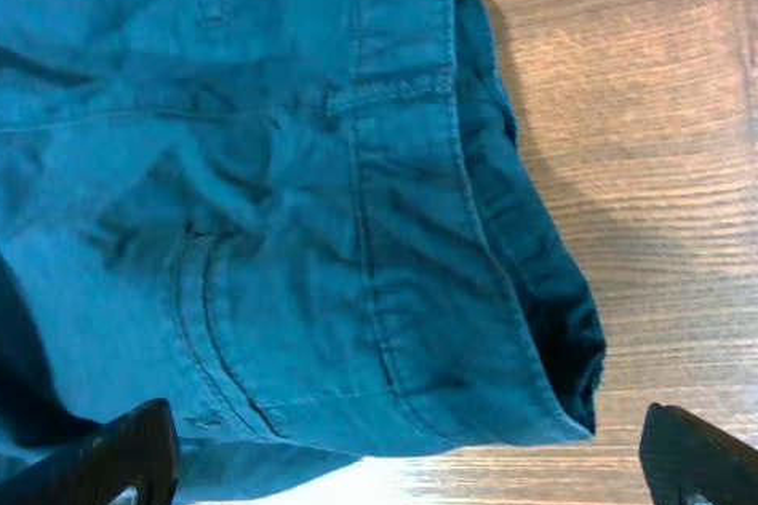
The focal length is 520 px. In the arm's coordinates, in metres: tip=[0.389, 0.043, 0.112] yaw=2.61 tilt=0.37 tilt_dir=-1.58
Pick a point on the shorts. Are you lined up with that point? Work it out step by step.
Shorts: pixel (218, 131)
Going straight down, the gripper lands at: (467, 316)
Error right in the picture ~ -0.114 m
Error up in the picture ~ 0.065 m
Picture right, in the arm's axes = (cos(yaw), sin(yaw)) = (cos(2.61), sin(2.61)) = (-0.862, 0.507)
Picture up, in the arm's axes = (-sin(yaw), cos(yaw)) = (-0.507, -0.862)
Move = error right * picture right + error up * picture up = -0.114 * (-0.862, 0.507) + 0.065 * (-0.507, -0.862) = (0.065, -0.114) m
New position = tip + move = (0.389, 0.043) + (0.065, -0.114) = (0.454, -0.071) m
Distance to move = sqrt(0.065**2 + (-0.114)**2) = 0.131 m
Lined up (within 0.02 m)? 0.131 >= 0.02, so no
